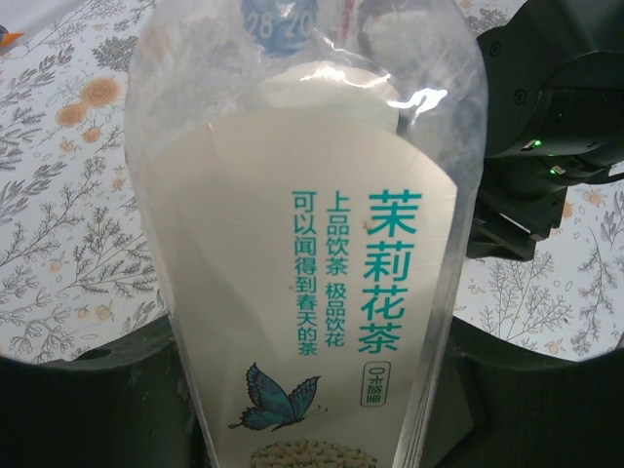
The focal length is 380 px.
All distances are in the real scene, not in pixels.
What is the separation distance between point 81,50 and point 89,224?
232mm

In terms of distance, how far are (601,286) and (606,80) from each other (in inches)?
11.23

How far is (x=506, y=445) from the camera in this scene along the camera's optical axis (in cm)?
5.7

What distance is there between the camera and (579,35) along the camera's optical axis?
0.460 feet

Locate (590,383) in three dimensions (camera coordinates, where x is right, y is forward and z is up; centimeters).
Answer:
(3.0, 4.0, -1.6)

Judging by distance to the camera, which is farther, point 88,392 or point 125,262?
point 125,262

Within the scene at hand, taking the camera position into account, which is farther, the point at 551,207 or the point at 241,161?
the point at 551,207

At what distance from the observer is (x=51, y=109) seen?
0.418 meters

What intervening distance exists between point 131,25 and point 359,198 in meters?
0.535

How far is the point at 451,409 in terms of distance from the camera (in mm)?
72

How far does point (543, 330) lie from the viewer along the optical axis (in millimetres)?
346

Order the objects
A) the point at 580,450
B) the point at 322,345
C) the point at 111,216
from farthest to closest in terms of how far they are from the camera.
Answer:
the point at 111,216
the point at 322,345
the point at 580,450

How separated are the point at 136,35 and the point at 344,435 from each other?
0.525m

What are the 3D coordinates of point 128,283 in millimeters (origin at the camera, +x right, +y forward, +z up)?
(-166, 350, -45)

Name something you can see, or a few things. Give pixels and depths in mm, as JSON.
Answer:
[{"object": "tall bottle", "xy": [292, 245], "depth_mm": 55}]

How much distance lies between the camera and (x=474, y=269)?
36.5 cm

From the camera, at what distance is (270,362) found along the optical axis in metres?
0.066

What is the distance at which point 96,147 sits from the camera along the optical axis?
1.318ft
